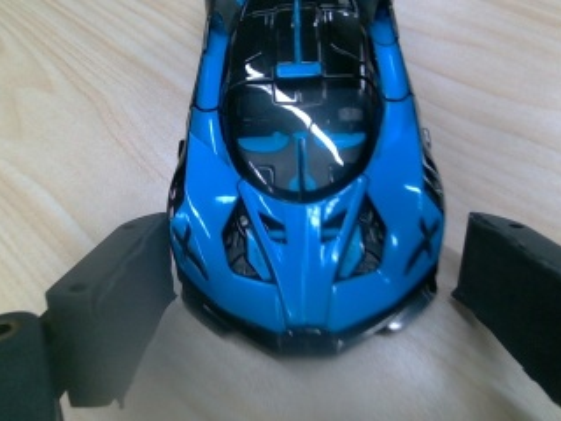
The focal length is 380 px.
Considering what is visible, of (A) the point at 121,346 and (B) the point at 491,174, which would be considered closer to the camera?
(A) the point at 121,346

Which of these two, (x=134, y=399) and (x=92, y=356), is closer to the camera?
(x=92, y=356)

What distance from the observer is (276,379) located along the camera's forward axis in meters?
0.09

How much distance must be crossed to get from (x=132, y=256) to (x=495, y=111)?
0.12 metres

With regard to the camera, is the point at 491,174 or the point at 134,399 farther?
the point at 491,174

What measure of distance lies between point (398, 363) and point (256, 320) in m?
0.04

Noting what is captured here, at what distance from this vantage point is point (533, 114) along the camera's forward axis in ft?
0.42

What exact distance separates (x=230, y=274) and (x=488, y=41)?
0.13 meters

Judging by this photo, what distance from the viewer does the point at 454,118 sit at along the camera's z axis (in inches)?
5.10

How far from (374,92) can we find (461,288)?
0.06 meters

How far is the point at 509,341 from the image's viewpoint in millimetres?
74

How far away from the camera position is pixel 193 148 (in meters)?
0.10

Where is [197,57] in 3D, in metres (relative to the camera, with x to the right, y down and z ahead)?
(-0.034, -0.062, 0.154)

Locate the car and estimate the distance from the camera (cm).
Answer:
(305, 176), 9.5 cm

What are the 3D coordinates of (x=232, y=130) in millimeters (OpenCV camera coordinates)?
(-13, -21, 101)

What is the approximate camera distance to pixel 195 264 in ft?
0.30

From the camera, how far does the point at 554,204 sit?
0.366ft

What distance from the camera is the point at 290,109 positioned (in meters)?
0.10
